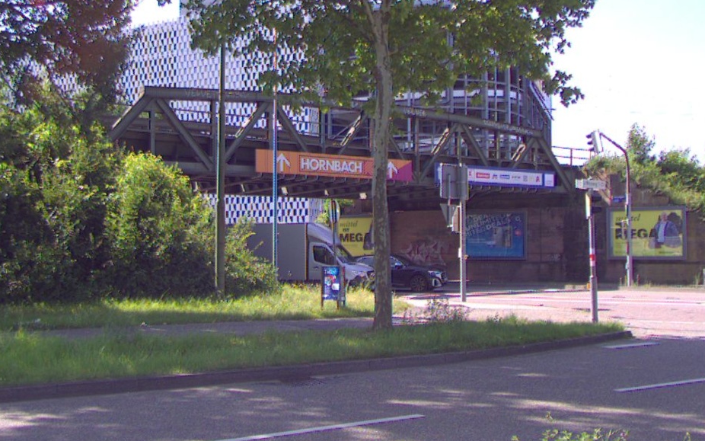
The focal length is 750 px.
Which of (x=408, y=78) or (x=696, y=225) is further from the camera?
(x=696, y=225)

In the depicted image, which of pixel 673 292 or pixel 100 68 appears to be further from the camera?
pixel 673 292

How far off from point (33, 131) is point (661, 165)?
122 ft

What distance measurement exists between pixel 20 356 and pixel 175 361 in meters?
2.05

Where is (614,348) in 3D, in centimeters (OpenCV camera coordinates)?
(432, 207, 1325)

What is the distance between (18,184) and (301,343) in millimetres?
14769

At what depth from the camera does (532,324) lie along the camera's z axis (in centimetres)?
1460

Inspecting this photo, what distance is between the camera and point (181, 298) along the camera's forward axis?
2018 cm

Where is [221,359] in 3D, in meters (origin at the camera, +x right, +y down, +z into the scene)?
(-1.78, 1.81, 9.92)

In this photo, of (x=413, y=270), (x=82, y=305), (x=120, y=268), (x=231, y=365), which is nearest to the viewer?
(x=231, y=365)

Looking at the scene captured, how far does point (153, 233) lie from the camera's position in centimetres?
2186

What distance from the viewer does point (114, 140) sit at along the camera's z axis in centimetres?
3138

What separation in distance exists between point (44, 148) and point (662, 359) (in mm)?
19398

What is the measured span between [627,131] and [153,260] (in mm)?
35341

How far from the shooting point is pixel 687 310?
22248 millimetres

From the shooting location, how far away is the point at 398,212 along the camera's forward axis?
49132mm

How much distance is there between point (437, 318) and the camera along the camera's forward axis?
14546 millimetres

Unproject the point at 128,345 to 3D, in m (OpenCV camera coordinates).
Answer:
(-3.58, 1.92, 11.57)

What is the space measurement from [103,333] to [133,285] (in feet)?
31.0

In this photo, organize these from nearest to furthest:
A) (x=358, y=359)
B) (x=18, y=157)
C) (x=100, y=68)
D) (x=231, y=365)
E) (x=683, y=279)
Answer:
(x=231, y=365), (x=358, y=359), (x=100, y=68), (x=18, y=157), (x=683, y=279)

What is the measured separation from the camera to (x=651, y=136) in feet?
157

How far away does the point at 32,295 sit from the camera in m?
19.3

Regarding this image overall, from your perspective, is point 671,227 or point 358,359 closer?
point 358,359
